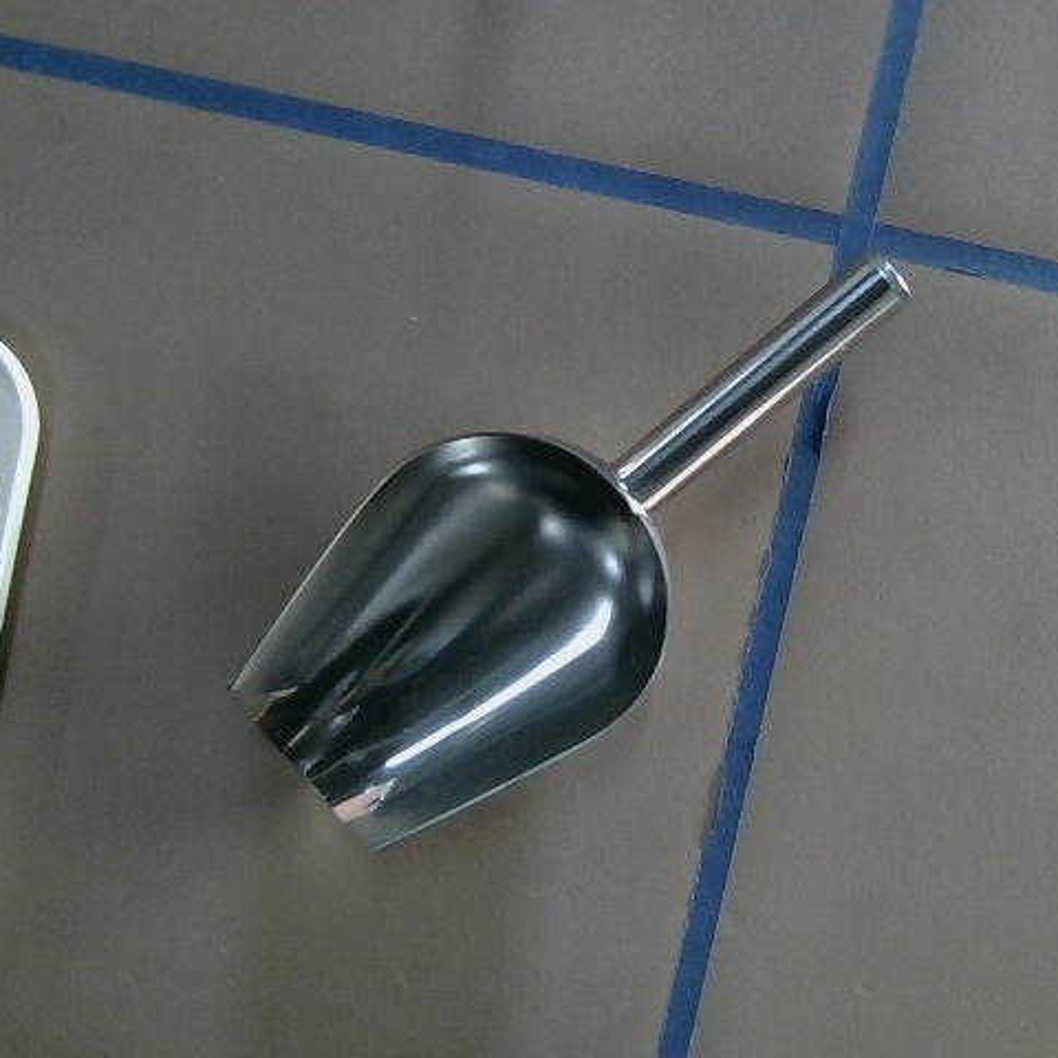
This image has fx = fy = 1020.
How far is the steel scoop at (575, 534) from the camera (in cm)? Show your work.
Actual size ≈ 23.5 cm
Endpoints: (303, 774), (887, 260)
Size in pixels = √((887 - 303)² + (774 - 260)²) = 778 px
Depth = focal length × actual size / size in pixels = 1020 × 23.5 / 778 = 30.8 cm
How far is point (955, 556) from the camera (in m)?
0.334
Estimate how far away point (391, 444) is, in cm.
33.2
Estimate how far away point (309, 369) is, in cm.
33.0
